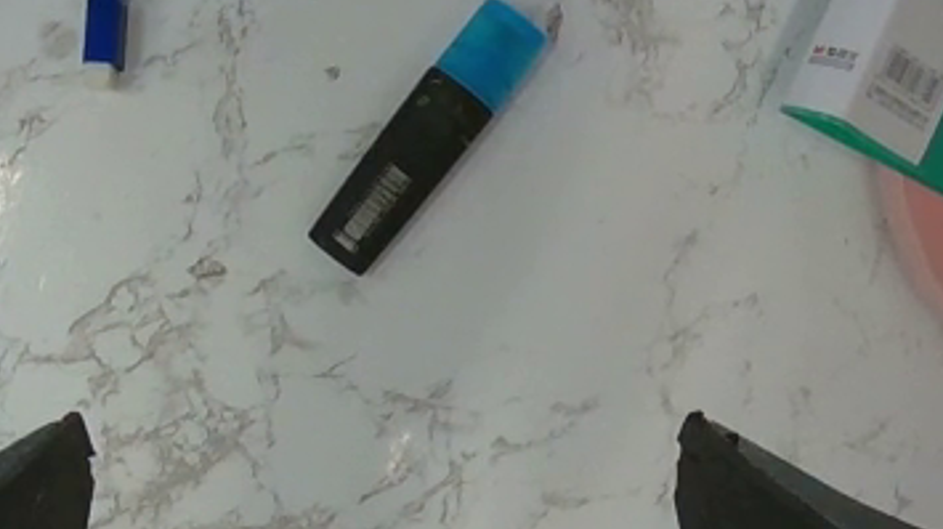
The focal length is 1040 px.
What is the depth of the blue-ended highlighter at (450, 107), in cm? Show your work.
Actual size ≈ 10.5 cm
Edge pixels: (329, 255), (525, 17)
Size in the image = √((525 - 329)² + (255 - 17)²) = 308 px
Depth = focal length · actual size / size in the image = 1040 · 10.5 / 308 = 35.5 cm
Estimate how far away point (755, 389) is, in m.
0.377
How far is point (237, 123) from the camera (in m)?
0.367
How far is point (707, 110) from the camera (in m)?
0.374
